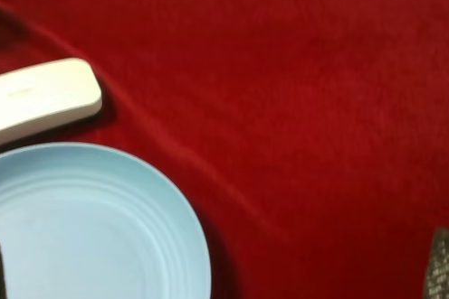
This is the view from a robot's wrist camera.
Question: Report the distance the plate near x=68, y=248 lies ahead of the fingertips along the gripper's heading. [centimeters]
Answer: Approx. 23.9 centimeters.

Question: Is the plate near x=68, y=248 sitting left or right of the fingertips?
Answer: Left.

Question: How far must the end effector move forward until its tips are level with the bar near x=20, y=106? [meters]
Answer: Approx. 0.328 meters.

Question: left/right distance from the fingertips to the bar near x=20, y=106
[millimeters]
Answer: Left by 136 millimeters.

